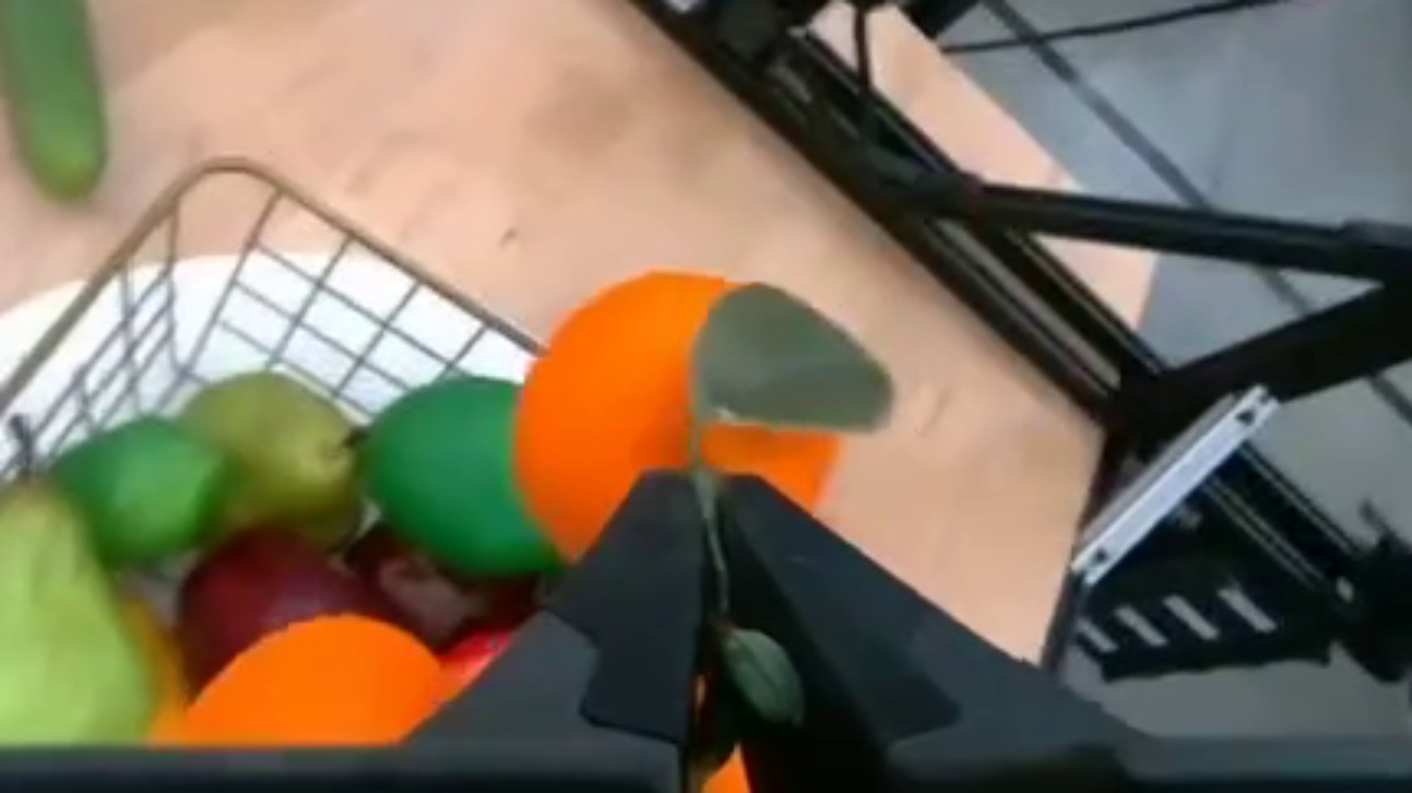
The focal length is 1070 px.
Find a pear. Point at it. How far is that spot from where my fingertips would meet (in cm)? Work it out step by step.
Where the fingertips would meet: pixel (709, 517), depth ≈ 11.0 cm
Pear: pixel (257, 414), depth ≈ 37.6 cm
Ahead = object depth - fingertip depth = 37.6 - 11.0 = 26.6 cm
Right of the fingertips ≈ -13.6 cm
Down from the fingertips ≈ 1.0 cm
Distance = √(ahead² + right² + down²) = √(26.6² + (-13.6)² + 1.0²) = 29.9 cm
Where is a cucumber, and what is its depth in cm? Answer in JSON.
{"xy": [37, 21], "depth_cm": 43.8}
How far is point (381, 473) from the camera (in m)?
0.356
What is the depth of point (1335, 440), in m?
2.325
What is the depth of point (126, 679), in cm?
29.4
